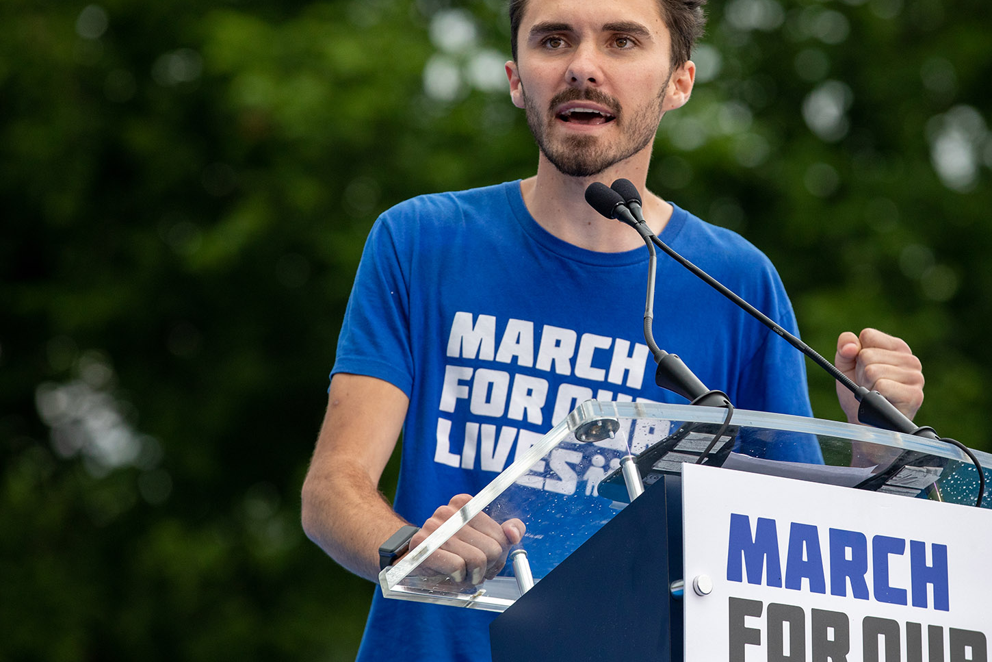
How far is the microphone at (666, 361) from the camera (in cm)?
543.8
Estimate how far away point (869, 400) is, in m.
5.468
